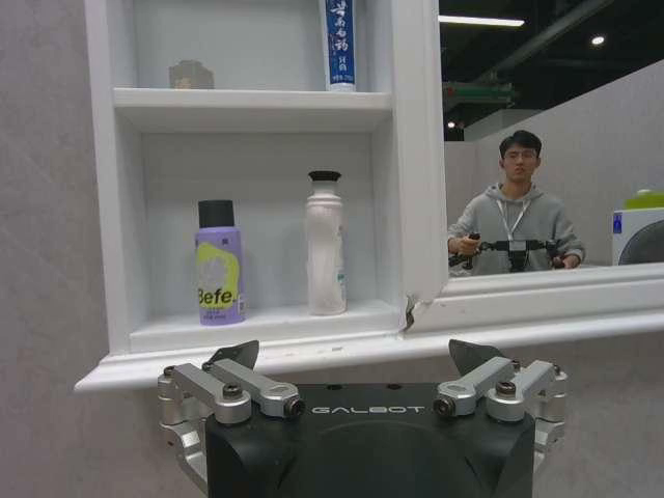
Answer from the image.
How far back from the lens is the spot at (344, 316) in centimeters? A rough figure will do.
40 cm
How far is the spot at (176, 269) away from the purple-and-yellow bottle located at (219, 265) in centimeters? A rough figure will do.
8 cm
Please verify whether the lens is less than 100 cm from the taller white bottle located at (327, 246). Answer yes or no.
yes
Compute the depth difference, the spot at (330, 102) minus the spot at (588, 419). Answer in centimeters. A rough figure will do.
-17 cm
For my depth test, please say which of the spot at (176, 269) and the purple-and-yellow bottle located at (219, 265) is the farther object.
the spot at (176, 269)
